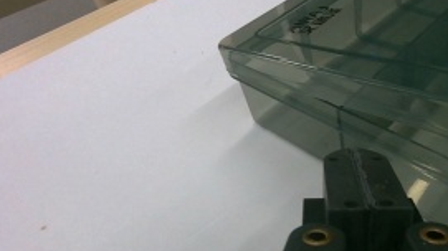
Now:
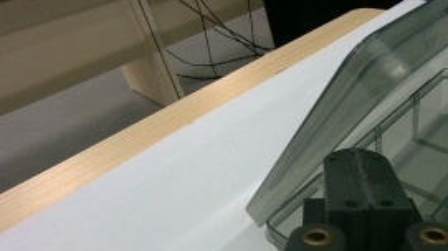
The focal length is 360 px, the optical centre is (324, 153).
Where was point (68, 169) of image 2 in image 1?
[20, 50]
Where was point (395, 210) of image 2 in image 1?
on the gripper
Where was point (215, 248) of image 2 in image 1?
[180, 104]
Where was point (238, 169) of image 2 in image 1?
[207, 37]
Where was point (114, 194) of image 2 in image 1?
[70, 62]
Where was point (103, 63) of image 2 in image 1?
out of view
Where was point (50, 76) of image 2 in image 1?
out of view
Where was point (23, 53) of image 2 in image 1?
out of view
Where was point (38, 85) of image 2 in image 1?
out of view
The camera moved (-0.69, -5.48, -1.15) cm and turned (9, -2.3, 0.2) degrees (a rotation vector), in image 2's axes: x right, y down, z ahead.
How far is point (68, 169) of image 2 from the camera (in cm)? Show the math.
Same point in image 1: (20, 50)
Lens distortion: small
Without the rotation = (20, 50) rotated by (-9, 2.3, -0.2) degrees = (52, 112)
Shift in y = 112 - 169 = -57 px
Pixels from centre = 112 - 153 = -41 px
Depth = (focal length × move down - pixels from centre × move ahead) / shift = (360 × (-5.48) - (-41) × (-1.15)) / (-57) = (-1972.8 - 47.15) / (-57) = -2019.95 / (-57) = 35.4 cm
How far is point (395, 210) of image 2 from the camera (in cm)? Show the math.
Same point in image 1: it moves with the camera, so can't triangulate
Estimated depth ≈ 7.8 cm
